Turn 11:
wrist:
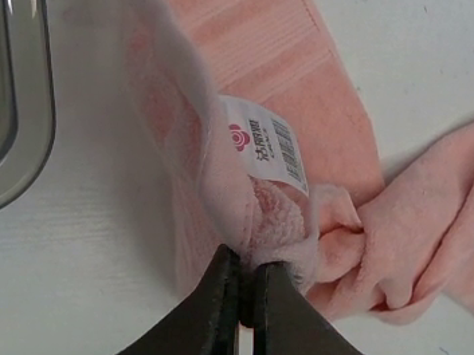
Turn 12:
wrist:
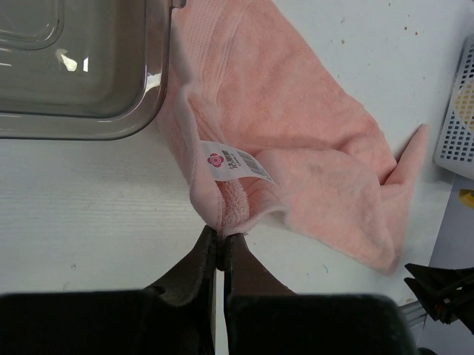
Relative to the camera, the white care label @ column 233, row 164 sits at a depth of 172 millimeters.
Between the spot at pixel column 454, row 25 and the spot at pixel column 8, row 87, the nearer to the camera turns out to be the spot at pixel column 8, row 87.
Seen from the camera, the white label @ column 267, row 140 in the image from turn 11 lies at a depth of 171 millimeters.
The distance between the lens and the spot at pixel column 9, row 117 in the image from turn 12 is 162 millimeters.
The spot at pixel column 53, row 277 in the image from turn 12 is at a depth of 270 millimeters.
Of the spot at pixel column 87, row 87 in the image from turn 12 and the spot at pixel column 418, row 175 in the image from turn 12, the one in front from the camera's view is the spot at pixel column 87, row 87 in the image from turn 12.
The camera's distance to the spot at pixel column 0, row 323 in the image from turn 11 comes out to 319 millimeters.
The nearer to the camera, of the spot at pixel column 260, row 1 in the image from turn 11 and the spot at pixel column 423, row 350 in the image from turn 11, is the spot at pixel column 260, row 1 in the image from turn 11.
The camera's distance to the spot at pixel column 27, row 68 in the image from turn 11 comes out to 217 millimeters.
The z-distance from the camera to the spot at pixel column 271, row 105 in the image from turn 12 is 368 millimeters.
